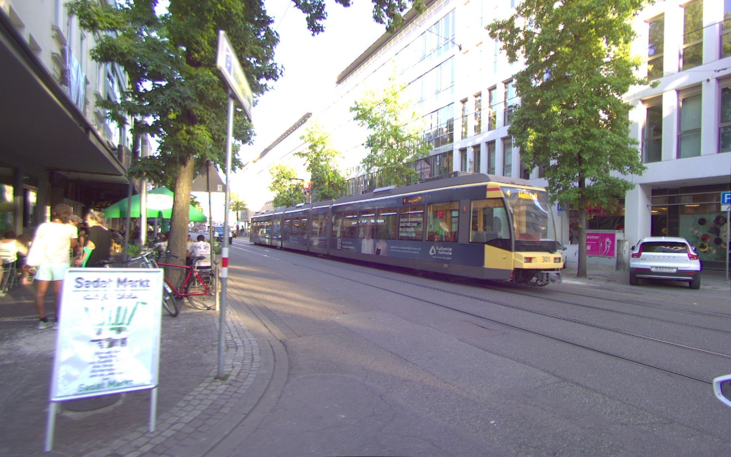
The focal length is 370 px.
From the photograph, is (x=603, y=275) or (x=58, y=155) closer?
(x=58, y=155)

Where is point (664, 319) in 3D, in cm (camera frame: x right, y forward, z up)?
(549, 695, -157)

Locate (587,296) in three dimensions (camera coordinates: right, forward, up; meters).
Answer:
(5.52, 9.44, -1.57)

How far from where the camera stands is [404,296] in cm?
894

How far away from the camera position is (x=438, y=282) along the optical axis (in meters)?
11.4

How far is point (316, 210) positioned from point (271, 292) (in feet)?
45.2

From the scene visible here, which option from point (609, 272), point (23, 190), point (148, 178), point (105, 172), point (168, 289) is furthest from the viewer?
point (609, 272)

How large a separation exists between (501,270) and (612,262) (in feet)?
33.4

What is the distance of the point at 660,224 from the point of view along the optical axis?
19.2 meters

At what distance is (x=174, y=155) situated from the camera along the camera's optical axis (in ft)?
23.3

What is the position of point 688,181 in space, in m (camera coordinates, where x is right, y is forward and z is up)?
(14.88, 17.41, 2.23)

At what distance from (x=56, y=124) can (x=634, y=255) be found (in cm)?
1687

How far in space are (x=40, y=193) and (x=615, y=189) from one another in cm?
2148

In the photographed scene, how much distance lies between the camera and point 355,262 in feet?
57.3

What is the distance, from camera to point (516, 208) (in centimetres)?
1005

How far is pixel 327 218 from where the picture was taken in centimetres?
2087

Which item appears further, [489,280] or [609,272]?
[609,272]

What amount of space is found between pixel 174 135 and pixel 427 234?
8292 mm

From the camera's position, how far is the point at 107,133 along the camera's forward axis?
25764mm

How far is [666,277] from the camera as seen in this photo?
1400 cm

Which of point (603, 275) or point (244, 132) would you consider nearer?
point (244, 132)

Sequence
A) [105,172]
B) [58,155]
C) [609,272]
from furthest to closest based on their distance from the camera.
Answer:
[609,272]
[105,172]
[58,155]

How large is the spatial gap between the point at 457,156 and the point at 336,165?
17.5 metres
